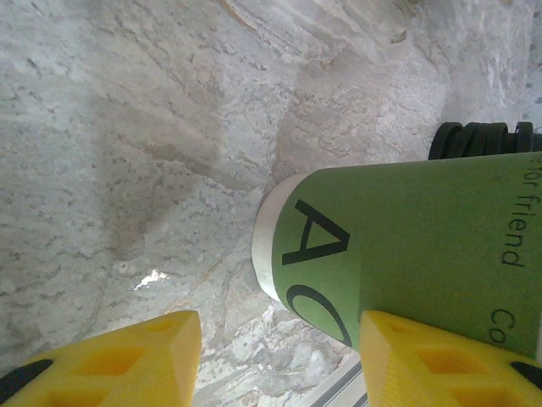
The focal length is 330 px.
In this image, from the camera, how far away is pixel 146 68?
0.321 feet

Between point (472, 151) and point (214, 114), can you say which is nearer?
point (214, 114)

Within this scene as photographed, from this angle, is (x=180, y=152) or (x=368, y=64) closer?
(x=180, y=152)

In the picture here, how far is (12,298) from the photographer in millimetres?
81

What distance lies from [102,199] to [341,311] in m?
0.076

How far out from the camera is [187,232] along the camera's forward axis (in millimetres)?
114

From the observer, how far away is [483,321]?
69 mm

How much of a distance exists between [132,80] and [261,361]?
124mm

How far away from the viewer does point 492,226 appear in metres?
0.071

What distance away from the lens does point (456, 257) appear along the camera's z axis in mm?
74

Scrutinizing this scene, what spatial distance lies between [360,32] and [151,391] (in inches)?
7.26

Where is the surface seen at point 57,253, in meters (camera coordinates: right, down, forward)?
(-0.057, 0.013, 0.086)

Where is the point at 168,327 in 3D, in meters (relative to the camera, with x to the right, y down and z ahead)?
(-0.025, 0.029, 0.078)

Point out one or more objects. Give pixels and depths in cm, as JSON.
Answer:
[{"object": "green paper cup", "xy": [398, 246], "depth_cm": 8.5}]

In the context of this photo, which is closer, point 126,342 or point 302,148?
point 126,342

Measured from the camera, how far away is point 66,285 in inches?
3.49

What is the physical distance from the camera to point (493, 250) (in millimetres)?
70
